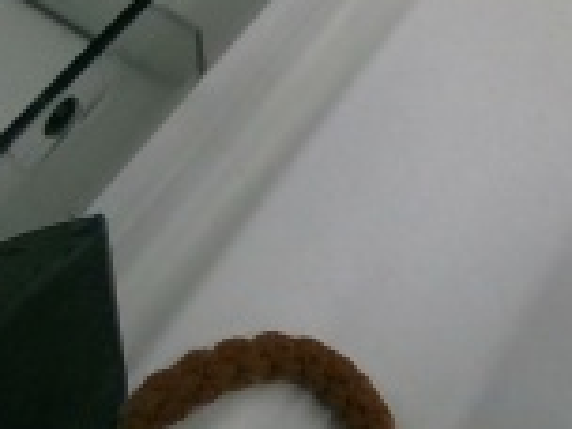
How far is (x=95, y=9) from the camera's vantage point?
0.156 m

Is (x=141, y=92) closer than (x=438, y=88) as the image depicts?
Yes

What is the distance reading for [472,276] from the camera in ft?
0.502

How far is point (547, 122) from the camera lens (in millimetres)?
166

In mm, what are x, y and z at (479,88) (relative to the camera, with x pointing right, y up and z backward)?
(41, 27, -169)

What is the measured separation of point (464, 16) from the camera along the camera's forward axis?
0.176 metres

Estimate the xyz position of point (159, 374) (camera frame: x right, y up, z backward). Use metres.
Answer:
(-0.020, -0.026, -0.141)

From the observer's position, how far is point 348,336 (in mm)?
149

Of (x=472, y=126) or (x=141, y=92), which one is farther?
(x=472, y=126)

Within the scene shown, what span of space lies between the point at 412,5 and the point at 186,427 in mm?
98

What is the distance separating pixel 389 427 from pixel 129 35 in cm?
7.4

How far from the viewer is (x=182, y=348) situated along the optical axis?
0.486ft

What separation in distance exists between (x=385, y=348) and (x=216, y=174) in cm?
4.6

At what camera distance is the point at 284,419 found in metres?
0.143

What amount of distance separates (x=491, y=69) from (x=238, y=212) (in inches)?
2.44

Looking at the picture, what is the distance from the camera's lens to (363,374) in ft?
0.465

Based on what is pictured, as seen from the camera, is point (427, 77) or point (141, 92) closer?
point (141, 92)

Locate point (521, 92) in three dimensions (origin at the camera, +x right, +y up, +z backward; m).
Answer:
(0.050, 0.026, -0.169)

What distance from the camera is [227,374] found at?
14.1 cm
